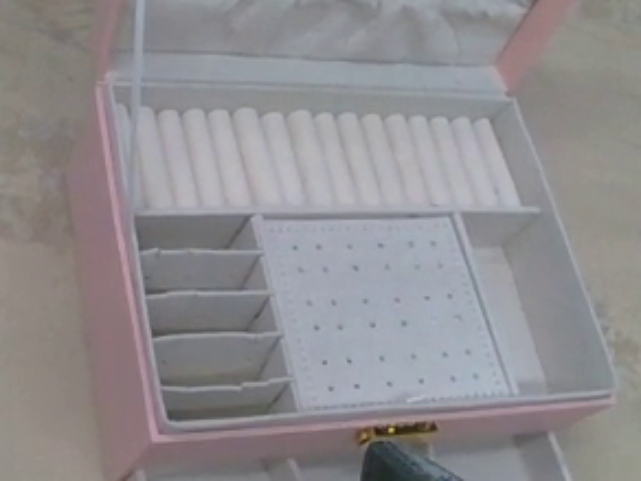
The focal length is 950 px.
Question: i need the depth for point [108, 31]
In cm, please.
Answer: It's about 41.2cm away.

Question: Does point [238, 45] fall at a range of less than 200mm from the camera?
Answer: No.

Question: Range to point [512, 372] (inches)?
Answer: It's about 18.0in away.

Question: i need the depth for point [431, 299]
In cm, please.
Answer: That's 45.6cm.

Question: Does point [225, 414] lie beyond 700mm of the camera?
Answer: No.

